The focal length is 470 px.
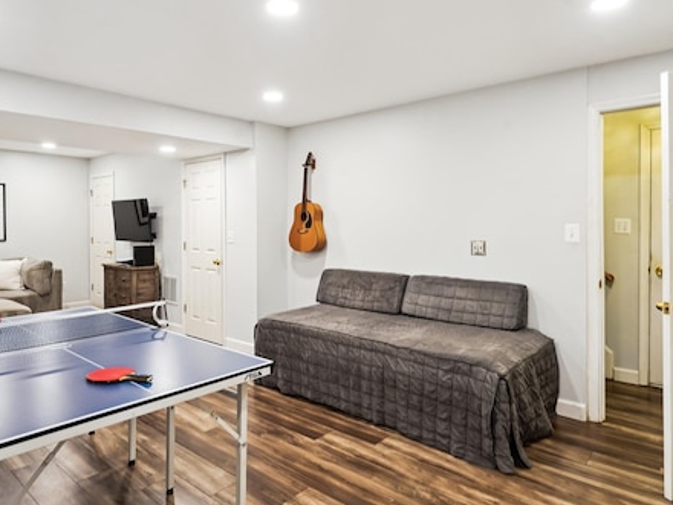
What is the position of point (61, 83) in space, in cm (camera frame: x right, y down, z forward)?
(-199, -122, 327)

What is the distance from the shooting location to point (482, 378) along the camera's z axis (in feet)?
8.84

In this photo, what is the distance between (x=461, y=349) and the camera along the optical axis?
292 cm

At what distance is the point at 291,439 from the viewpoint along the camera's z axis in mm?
2960

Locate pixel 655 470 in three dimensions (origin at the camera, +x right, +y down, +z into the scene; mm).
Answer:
(1706, 1170, 2656)

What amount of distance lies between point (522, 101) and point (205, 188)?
3364mm

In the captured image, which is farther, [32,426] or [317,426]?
[317,426]

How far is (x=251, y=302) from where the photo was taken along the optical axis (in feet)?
15.5

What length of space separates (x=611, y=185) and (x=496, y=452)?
2587mm

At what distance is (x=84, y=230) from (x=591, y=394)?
7204 mm

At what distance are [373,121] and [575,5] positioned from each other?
215cm

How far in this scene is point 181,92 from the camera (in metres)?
3.61

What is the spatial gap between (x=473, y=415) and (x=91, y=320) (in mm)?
2308

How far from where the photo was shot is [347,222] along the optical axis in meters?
4.52

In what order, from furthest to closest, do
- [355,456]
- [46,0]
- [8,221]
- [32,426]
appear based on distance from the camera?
[8,221] > [355,456] > [46,0] > [32,426]

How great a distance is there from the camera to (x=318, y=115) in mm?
4400

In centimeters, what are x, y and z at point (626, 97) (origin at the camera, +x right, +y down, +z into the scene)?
(182, -98, 306)

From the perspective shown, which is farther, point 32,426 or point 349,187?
point 349,187

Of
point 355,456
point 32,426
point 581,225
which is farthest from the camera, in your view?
point 581,225

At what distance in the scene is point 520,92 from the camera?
3.47 m

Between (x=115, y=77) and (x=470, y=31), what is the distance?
7.76 ft

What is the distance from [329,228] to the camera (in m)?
4.66
